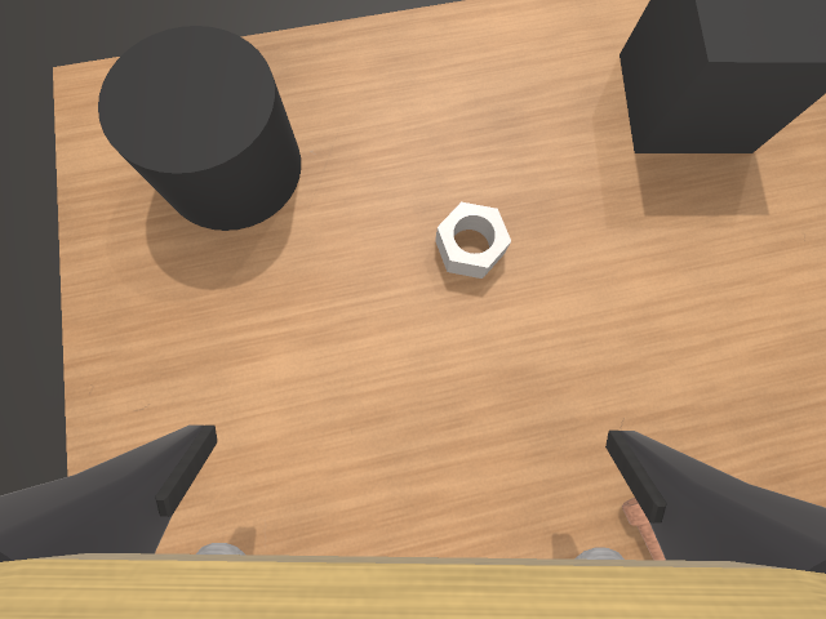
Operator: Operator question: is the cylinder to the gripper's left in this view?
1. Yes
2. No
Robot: 1
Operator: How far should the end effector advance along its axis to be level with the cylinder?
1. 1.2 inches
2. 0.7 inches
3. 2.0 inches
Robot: 3
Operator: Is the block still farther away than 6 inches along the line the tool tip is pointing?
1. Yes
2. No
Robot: 2
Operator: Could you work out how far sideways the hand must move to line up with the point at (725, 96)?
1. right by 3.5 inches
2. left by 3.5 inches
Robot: 1
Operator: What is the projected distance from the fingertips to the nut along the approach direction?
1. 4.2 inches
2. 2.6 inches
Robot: 2
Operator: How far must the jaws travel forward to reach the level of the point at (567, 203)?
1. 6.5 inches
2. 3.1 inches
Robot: 2
